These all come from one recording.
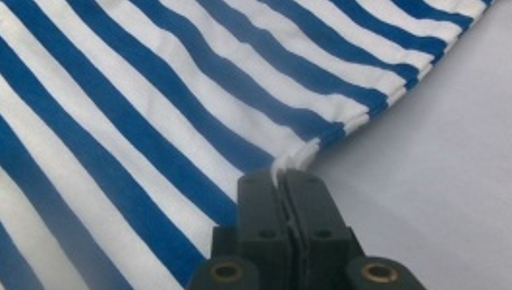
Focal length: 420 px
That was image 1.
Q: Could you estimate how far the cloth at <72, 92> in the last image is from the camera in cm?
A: 13.8
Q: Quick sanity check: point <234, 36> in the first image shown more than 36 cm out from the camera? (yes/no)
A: no
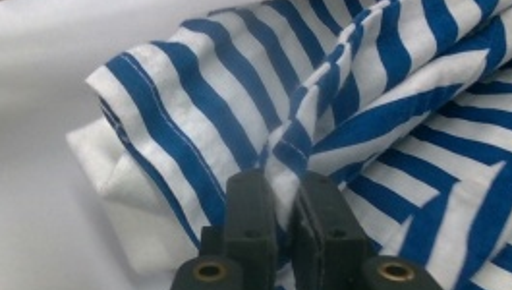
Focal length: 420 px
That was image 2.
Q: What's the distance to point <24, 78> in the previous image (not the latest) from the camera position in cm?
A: 14.2
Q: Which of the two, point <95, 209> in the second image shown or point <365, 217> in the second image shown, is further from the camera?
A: point <95, 209> in the second image shown
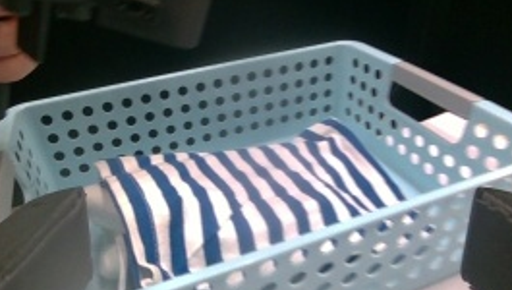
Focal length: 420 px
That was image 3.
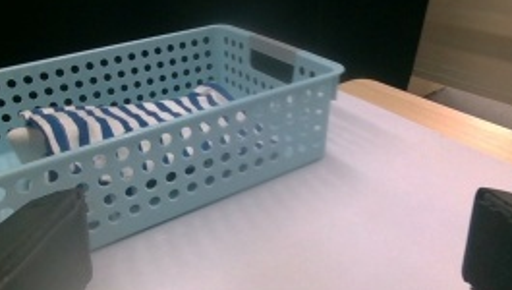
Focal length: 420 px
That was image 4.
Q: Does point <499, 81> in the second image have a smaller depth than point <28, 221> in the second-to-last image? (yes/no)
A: no
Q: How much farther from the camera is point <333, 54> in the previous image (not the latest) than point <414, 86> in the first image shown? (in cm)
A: 25.1
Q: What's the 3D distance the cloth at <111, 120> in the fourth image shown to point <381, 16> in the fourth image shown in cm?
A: 110.4
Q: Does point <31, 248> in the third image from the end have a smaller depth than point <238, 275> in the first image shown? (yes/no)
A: no
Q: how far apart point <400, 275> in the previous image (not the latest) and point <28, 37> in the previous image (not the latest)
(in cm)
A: 21.6
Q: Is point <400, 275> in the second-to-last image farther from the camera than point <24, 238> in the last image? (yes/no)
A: yes
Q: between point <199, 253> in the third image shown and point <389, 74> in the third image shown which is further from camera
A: point <389, 74> in the third image shown
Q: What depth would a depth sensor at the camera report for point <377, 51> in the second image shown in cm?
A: 14.7
